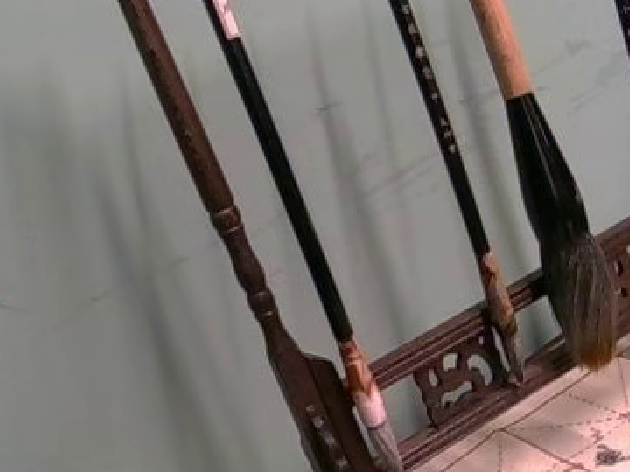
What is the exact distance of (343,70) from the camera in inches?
18.94

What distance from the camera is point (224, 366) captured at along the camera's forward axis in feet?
1.58

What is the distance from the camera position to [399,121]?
0.51 metres

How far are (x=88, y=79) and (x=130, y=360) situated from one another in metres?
0.18

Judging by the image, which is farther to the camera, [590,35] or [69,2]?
[590,35]

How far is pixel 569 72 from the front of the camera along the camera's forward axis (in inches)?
22.31

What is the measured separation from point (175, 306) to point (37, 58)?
0.594ft

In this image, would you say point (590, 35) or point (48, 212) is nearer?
point (48, 212)

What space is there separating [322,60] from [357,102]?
0.130 ft

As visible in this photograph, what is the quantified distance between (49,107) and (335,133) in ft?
0.63

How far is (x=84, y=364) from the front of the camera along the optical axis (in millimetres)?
438

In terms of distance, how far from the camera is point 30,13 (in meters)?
0.40

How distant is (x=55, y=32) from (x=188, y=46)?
0.267ft

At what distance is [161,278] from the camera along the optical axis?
45.3 centimetres

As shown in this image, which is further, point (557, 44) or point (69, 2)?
point (557, 44)

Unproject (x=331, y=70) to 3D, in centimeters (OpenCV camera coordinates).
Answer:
(1.1, -11.3, 47.7)

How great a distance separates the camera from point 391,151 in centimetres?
50.8

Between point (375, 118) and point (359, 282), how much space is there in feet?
0.39

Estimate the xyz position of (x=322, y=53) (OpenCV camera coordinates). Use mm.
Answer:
(5, -124, 472)

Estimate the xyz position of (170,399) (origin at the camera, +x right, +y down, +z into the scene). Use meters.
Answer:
(-0.100, 0.113, 0.467)

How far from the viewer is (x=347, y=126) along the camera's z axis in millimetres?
490
